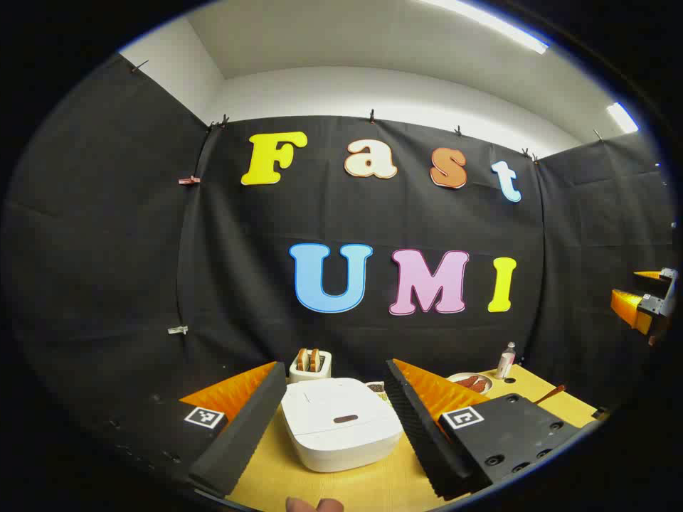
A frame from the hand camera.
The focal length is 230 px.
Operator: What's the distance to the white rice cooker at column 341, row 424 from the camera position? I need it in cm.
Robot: 32.3 centimetres.
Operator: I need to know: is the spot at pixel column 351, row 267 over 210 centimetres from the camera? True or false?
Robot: False.
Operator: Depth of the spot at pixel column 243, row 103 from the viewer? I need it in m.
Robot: 0.948 metres.
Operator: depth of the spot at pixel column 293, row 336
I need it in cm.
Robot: 86.1 centimetres.
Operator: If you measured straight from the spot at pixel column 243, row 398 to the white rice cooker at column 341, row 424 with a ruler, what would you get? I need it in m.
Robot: 0.369 metres.
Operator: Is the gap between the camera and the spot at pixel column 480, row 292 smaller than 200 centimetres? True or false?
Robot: True.
